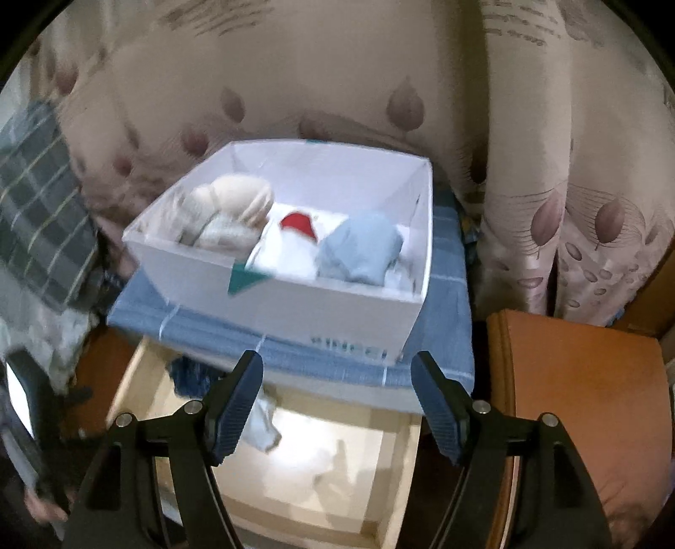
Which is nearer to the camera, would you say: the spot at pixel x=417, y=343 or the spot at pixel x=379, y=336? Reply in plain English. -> Should be the spot at pixel x=379, y=336.
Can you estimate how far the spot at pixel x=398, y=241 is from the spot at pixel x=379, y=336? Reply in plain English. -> Just about 8.8cm.
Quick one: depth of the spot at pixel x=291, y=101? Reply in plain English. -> I'd say 31.9cm.
